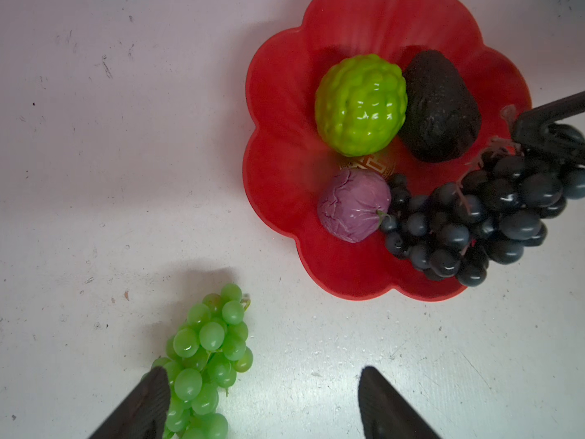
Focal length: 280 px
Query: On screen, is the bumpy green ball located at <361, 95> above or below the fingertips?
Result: above
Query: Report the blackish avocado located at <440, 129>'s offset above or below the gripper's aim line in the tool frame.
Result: 52 mm up
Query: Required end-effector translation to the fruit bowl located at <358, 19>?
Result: 87 mm to the right, 132 mm up, 236 mm forward
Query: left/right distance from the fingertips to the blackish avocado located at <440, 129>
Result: 151 mm to the right
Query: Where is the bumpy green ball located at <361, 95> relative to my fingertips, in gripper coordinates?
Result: 78 mm to the right, 77 mm up, 173 mm forward
